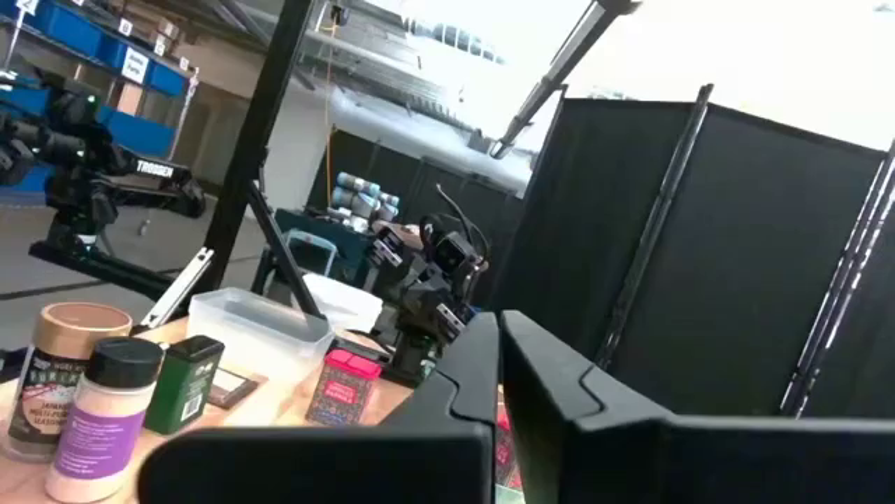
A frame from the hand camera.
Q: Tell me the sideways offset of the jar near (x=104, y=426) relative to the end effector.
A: 257 mm to the left.
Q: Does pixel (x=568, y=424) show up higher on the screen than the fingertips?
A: No.
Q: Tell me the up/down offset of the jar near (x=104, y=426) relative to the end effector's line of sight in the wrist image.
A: 171 mm down.
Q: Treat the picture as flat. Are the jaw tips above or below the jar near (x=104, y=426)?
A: Above.
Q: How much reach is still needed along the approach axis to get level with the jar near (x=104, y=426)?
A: 160 mm.
